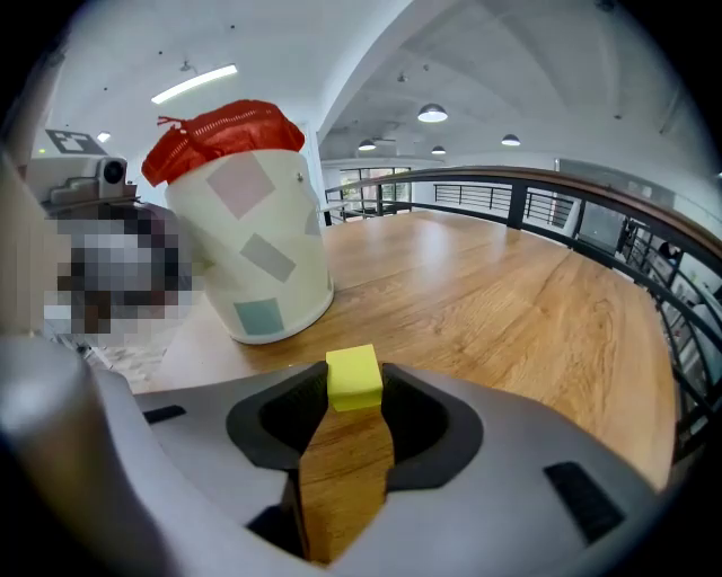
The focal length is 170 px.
Can you measure the container at x=254, y=242 to pixel x=265, y=204?
1: 0.04 m
2: 0.02 m
1: 0.04 m
Guess how far the container at x=254, y=242 is from the lens.
1: 0.07 m
2: 0.14 m
2: 0.14 m
Compute the depth of pixel x=208, y=193 in camera coordinates.
1: 0.06 m
2: 0.04 m
3: 0.10 m
4: 0.02 m
3: 0.10 m
depth of pixel x=266, y=260
1: 0.07 m
2: 0.15 m
3: 0.04 m
2: 0.15 m
How far into the scene is pixel x=443, y=201, counting from the camera?
1: 1.79 m
2: 3.57 m
3: 7.14 m
3: 7.14 m
